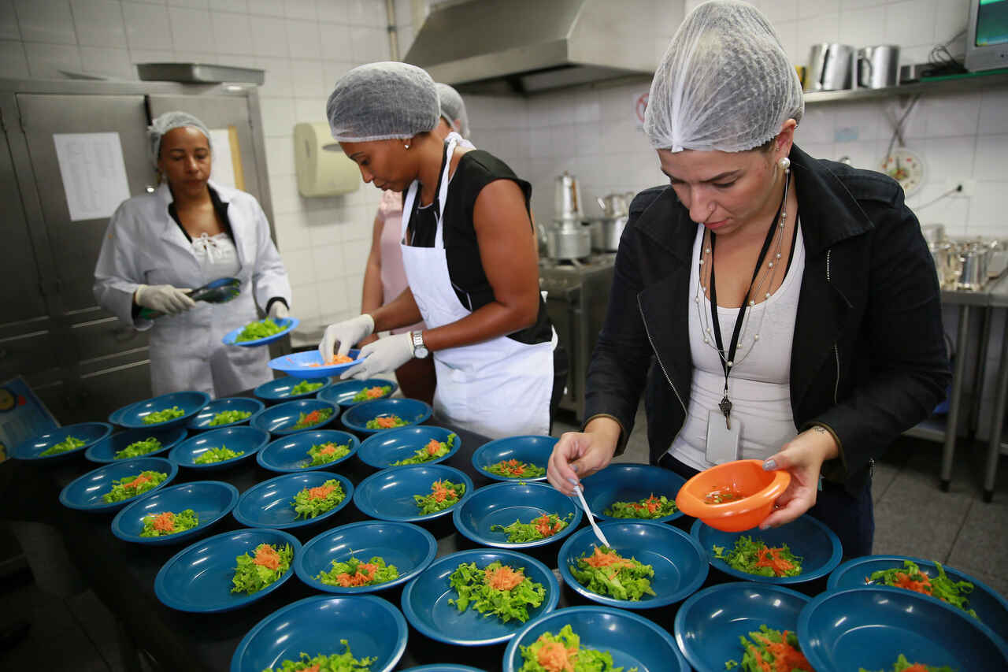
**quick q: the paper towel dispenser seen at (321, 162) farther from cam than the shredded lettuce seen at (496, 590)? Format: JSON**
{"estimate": true}

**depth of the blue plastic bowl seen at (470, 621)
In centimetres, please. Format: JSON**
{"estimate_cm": 96.5}

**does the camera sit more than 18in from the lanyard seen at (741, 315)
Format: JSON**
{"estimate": true}

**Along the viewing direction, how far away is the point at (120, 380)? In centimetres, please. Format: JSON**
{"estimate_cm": 261.7}

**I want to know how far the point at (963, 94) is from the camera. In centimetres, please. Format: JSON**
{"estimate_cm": 254.4}

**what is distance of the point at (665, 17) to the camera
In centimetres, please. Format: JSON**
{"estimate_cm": 305.2}

